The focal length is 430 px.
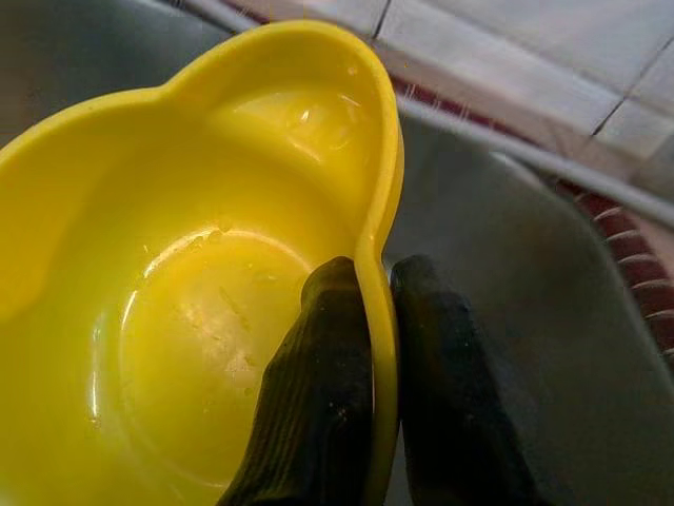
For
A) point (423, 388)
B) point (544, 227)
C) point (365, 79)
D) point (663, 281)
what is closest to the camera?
point (423, 388)

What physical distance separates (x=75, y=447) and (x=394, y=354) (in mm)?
104

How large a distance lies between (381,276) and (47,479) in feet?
0.351

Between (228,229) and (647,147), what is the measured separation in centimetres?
35.9

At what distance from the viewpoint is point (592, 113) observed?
13.10 inches

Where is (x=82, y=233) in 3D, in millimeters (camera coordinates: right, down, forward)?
(-74, -3, 123)

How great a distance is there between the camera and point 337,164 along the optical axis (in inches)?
4.39

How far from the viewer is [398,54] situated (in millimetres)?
326

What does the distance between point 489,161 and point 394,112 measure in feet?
0.650

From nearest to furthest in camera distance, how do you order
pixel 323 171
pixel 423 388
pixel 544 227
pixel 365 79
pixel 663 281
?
1. pixel 423 388
2. pixel 365 79
3. pixel 323 171
4. pixel 663 281
5. pixel 544 227

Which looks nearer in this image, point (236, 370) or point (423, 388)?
point (423, 388)

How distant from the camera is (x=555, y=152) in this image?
0.291m

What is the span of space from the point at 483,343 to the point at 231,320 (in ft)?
0.272

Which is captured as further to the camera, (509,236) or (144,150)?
(509,236)

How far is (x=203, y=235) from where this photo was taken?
0.137 metres

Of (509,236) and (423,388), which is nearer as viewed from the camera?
(423,388)

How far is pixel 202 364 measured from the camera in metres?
0.123

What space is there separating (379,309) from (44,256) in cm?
10.2

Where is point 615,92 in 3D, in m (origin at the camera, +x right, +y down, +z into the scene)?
(0.215, -0.117, 0.322)

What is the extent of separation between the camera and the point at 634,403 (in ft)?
0.574

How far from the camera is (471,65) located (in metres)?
0.325

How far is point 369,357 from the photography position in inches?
2.52

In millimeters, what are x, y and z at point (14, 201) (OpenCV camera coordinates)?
(-80, -11, 105)
